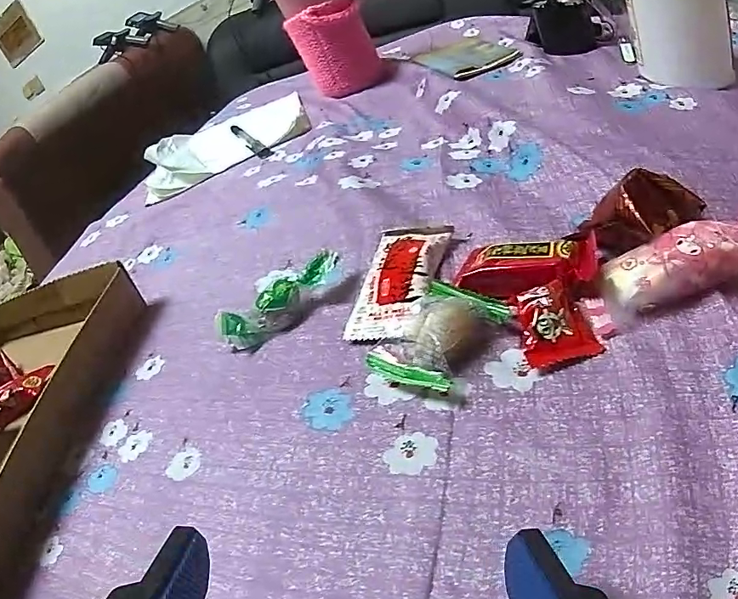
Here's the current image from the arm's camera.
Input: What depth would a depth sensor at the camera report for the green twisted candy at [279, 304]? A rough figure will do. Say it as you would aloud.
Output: Two hundred fifty-six millimetres
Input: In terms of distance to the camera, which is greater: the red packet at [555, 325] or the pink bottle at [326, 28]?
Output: The pink bottle
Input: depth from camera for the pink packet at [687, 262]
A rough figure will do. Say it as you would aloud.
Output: One hundred seventy-two millimetres
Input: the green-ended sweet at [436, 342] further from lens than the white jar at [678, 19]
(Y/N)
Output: N
